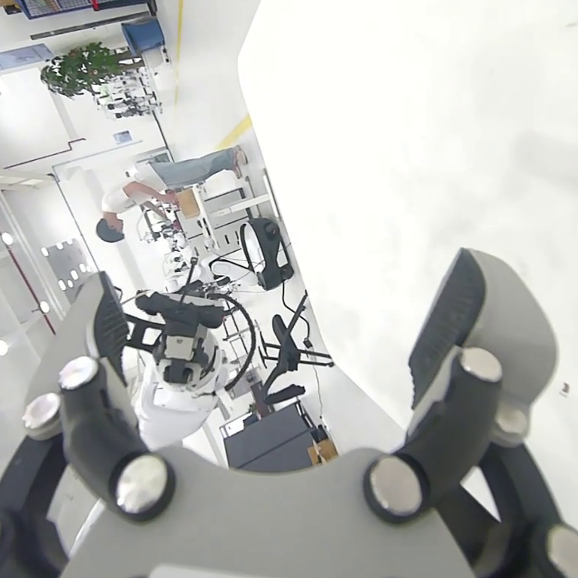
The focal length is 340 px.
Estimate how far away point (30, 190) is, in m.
5.851
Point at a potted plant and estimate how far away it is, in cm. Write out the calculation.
Position in the image: (74, 73)
Opposite edges: (46, 87), (117, 54)
Size in the image = √((117 - 46)² + (87 - 54)²) = 78 px
Real size ≈ 113.6 cm
Depth = focal length × real size / size in the image = 340 × 113.6 / 78 = 495.2 cm
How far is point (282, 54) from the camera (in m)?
0.410
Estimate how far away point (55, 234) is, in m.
5.987
